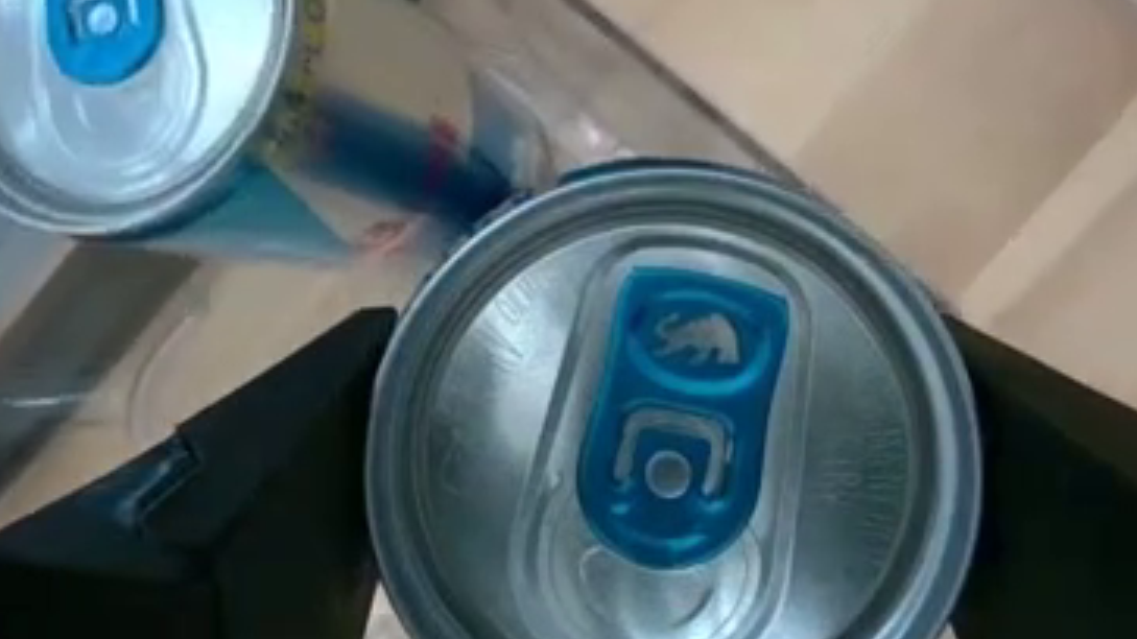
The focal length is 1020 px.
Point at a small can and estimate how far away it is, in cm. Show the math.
Position in the image: (674, 455)
Opposite edges: (371, 451), (978, 451)
Size in the image = 978 - 371 = 607 px
Physical size: about 5.0 cm
Distance = focal length * physical size / size in the image = 1020 * 5.0 / 607 = 8.4 cm
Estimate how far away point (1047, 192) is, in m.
0.219
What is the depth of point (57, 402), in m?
0.259
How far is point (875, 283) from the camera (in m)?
0.082
